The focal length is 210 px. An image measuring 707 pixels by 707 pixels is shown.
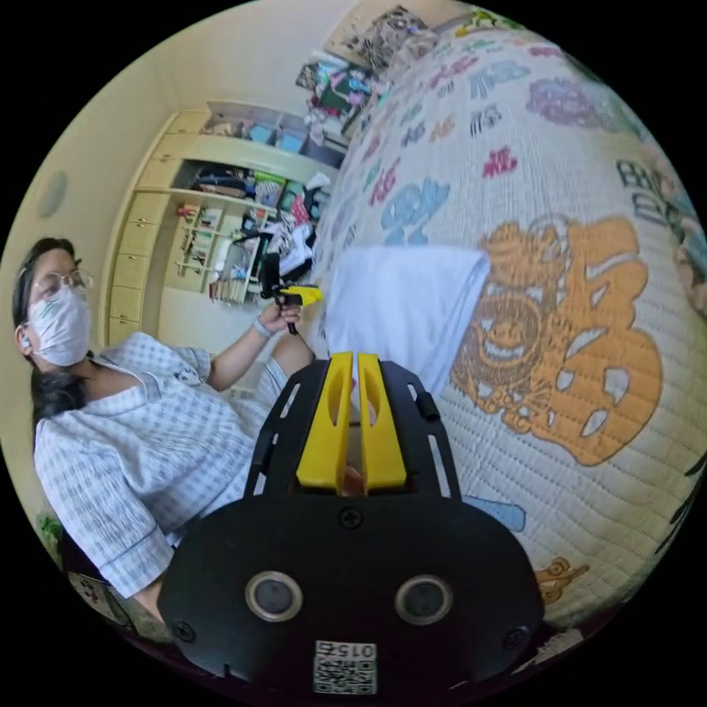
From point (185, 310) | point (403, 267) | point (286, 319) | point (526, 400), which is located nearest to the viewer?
point (526, 400)

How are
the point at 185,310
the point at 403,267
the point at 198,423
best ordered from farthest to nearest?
the point at 185,310
the point at 198,423
the point at 403,267

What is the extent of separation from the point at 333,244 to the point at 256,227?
2121 mm

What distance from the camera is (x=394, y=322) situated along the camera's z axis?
7.81 inches

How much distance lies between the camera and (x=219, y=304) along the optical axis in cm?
229.2

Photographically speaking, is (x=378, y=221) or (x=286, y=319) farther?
(x=286, y=319)

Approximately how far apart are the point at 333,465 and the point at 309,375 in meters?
0.05

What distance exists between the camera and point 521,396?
112mm

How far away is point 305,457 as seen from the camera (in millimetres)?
65

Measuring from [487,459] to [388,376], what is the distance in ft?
0.34

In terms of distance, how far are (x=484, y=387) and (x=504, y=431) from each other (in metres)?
0.04

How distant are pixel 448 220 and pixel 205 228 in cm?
294.1

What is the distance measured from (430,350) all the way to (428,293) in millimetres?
49

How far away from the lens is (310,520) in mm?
43

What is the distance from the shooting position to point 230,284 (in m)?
1.98

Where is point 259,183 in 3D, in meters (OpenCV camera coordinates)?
(-1.055, -1.952, 1.662)

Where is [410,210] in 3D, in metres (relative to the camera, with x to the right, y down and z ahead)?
(0.080, -0.213, 0.246)

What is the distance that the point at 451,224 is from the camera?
0.18 metres

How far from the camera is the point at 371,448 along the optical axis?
0.224 feet

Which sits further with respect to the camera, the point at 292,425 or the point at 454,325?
the point at 454,325

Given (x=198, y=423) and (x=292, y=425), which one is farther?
(x=198, y=423)

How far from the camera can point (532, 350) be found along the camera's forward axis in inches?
4.30

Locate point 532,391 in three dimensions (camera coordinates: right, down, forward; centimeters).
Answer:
(11.6, 2.1, 10.6)
